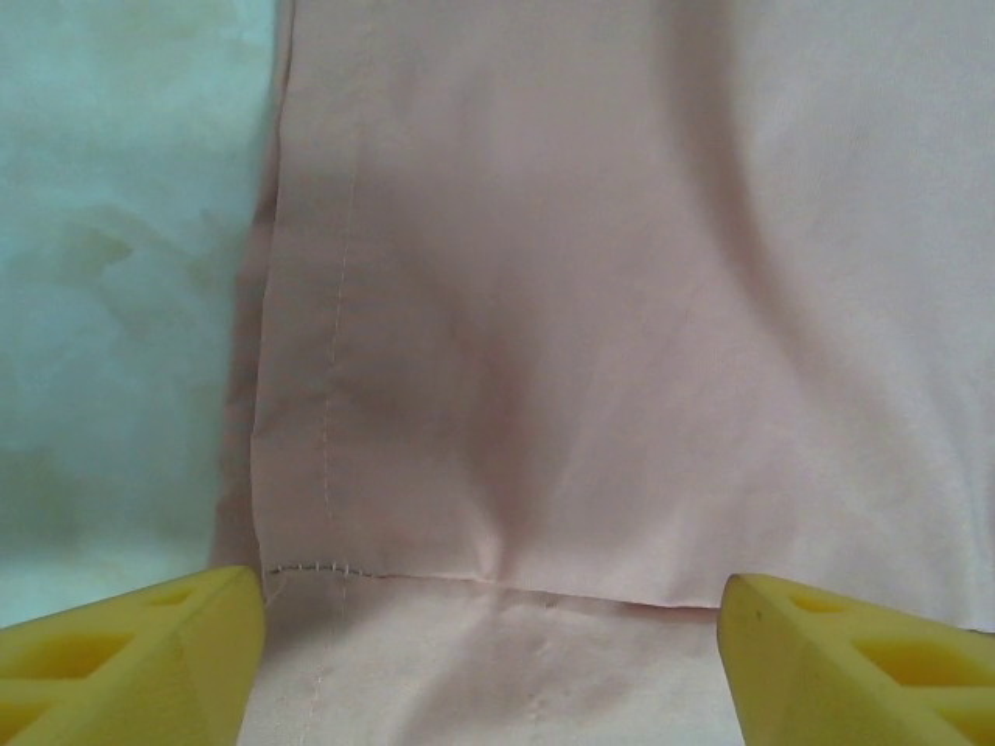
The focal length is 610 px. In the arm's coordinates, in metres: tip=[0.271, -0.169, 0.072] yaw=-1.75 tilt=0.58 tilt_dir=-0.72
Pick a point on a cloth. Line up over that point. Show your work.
Cloth: at (619, 302)
Spot straight below the gripper: (414, 524)
Gap right in the picture ~ 0.055 m
Gap up in the picture ~ 0.058 m
Picture right, in the arm's axes = (cos(yaw), sin(yaw)) = (cos(-1.75), sin(-1.75)) = (-0.178, -0.984)
Picture up, in the arm's axes = (-sin(yaw), cos(yaw)) = (0.984, -0.178)
Move = gap right * picture right + gap up * picture up = 0.055 * (-0.178, -0.984) + 0.058 * (0.984, -0.178) = (0.047, -0.064) m
Goal = tip + move = (0.271, -0.169) + (0.047, -0.064) = (0.318, -0.233) m
Length of the move = sqrt(0.047**2 + (-0.064)**2) = 0.079 m
Already lined up (within 0.02 m)? 0.079 >= 0.02, so no
